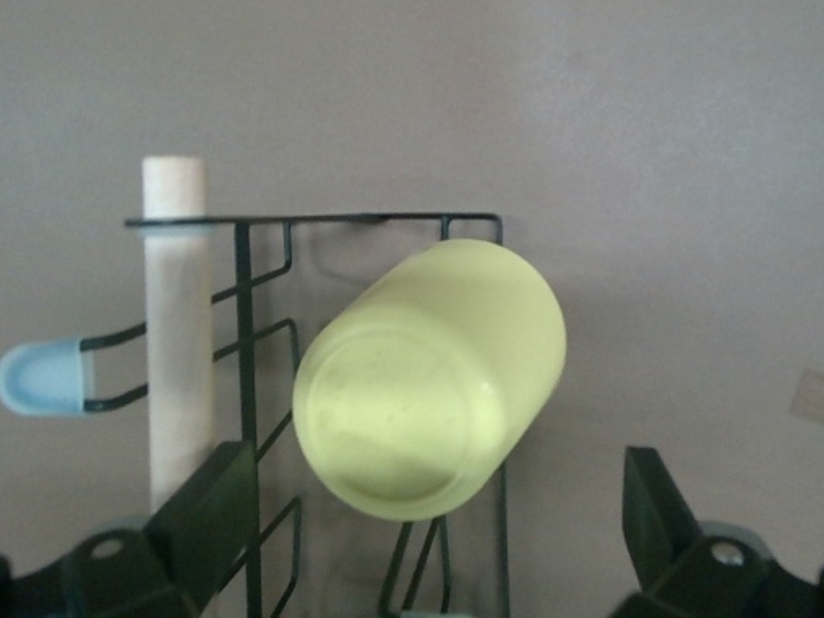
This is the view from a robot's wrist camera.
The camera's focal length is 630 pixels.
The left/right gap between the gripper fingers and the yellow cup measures 0.4 cm left.
